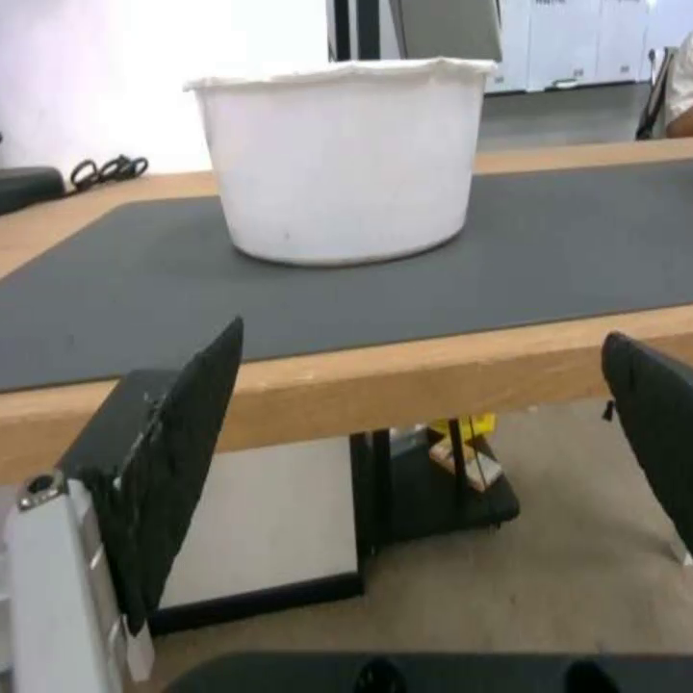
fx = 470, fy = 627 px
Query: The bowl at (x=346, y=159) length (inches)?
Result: 7.6
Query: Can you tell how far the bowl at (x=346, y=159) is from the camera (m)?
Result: 0.292
